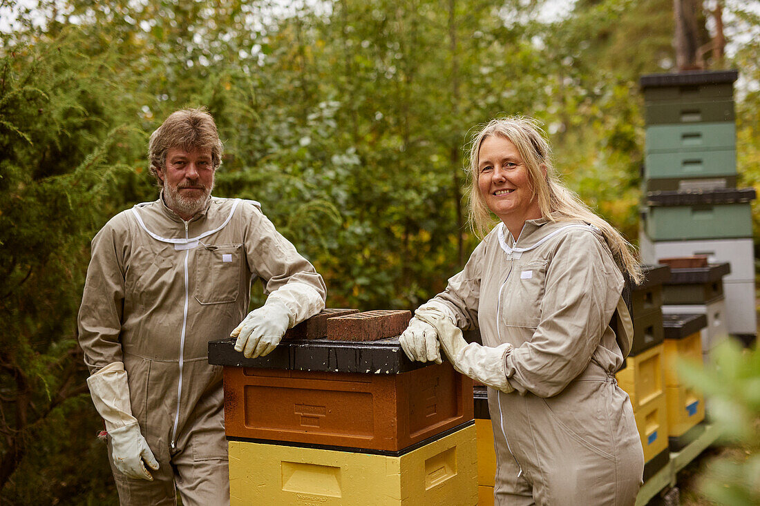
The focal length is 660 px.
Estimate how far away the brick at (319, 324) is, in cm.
229.3
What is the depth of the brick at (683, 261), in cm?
498.8
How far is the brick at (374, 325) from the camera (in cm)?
217.8
